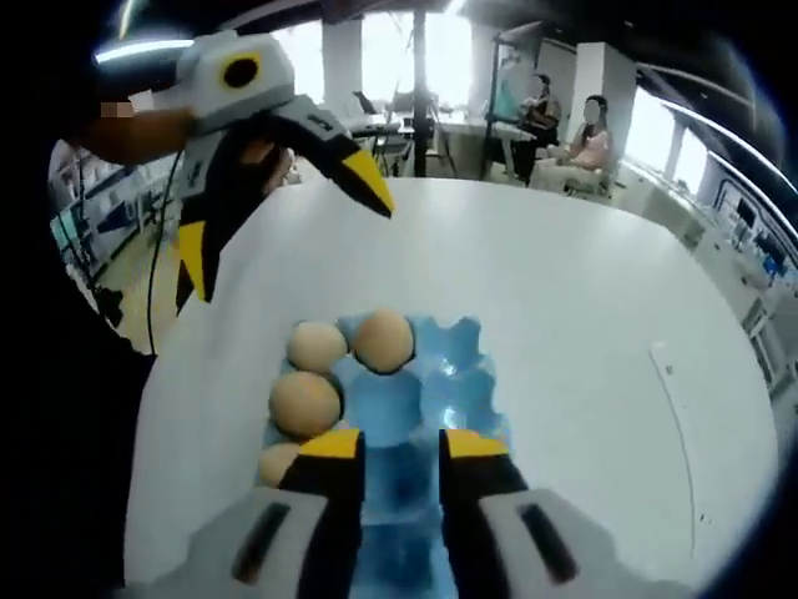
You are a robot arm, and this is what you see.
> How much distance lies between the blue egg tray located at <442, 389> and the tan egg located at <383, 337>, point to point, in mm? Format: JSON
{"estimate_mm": 51}
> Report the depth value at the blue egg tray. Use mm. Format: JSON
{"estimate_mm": 163}
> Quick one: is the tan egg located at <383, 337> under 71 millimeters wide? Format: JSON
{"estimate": true}
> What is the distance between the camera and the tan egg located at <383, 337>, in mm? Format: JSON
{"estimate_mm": 169}
